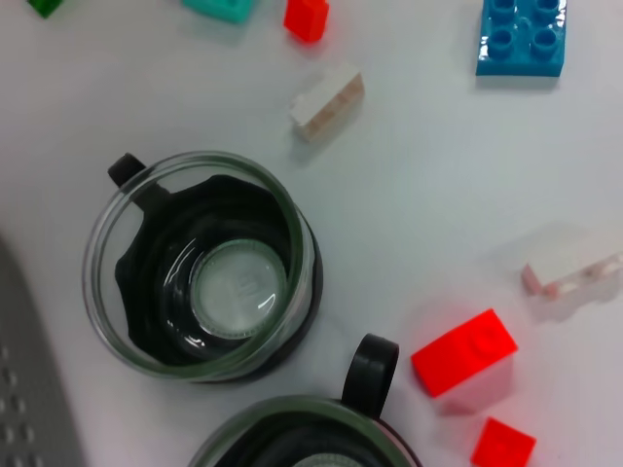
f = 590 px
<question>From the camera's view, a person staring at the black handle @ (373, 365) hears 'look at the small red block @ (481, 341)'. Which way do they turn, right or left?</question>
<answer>Right.</answer>
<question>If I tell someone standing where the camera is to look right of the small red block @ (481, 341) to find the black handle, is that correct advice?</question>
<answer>No.</answer>
